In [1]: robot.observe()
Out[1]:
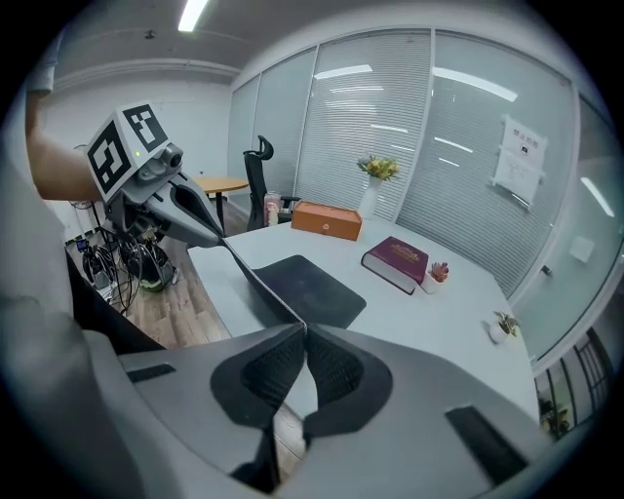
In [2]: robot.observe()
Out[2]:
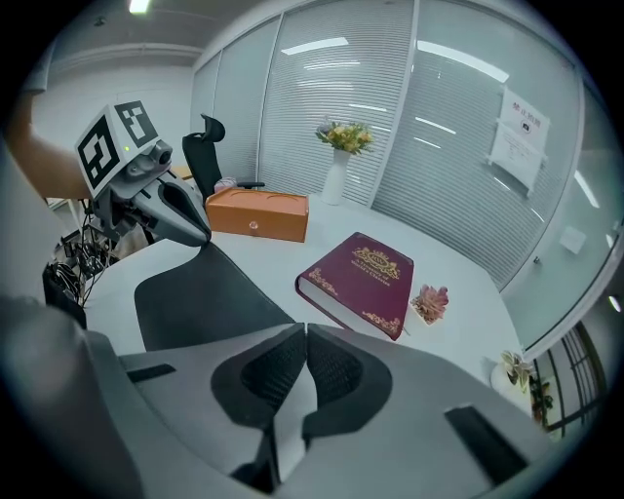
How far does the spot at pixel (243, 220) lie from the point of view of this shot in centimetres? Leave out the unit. 31.8
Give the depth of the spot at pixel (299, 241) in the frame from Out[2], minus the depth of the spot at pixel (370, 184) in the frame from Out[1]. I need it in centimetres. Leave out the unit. -37.9
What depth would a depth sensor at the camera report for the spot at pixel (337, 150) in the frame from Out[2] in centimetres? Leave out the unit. 51.8
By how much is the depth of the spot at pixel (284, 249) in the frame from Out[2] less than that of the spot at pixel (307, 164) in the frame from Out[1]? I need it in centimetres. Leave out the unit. 104.7
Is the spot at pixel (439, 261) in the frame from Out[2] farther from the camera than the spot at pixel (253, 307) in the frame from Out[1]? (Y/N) Y
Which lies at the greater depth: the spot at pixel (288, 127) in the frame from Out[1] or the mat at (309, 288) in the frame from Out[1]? spot at pixel (288, 127) in the frame from Out[1]
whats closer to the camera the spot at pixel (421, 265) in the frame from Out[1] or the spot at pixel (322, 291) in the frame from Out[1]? spot at pixel (322, 291) in the frame from Out[1]
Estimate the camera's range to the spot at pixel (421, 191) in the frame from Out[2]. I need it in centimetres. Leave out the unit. 67.3
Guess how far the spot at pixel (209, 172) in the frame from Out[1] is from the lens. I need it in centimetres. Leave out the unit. 236.5
